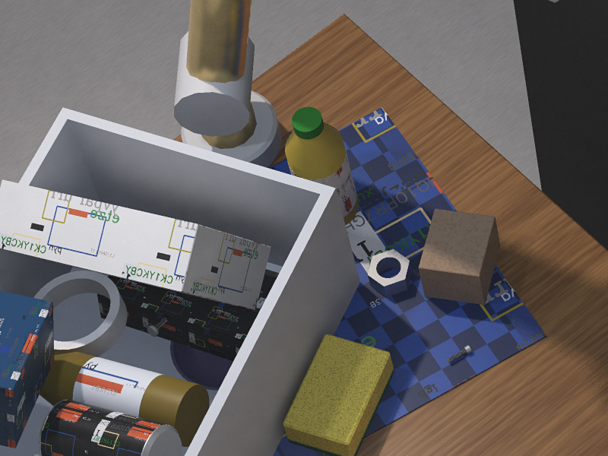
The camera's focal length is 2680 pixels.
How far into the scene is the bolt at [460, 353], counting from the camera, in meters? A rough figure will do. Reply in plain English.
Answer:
It's roughly 2.6m from the lens.
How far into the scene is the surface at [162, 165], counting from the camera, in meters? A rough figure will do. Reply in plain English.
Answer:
It's roughly 2.6m from the lens.
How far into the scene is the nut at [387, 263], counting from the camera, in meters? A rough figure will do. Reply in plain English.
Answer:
It's roughly 2.7m from the lens.
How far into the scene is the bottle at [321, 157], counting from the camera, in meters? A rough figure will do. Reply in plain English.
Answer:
It's roughly 2.6m from the lens.
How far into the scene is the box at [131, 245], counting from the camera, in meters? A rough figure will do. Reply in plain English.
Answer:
It's roughly 2.5m from the lens.
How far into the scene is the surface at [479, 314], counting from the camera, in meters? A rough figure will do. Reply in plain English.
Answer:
It's roughly 2.7m from the lens.
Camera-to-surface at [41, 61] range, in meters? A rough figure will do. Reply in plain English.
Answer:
Roughly 3.8m from the viewpoint.
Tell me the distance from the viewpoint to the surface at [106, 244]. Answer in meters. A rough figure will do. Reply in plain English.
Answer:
I'd say 2.5m.
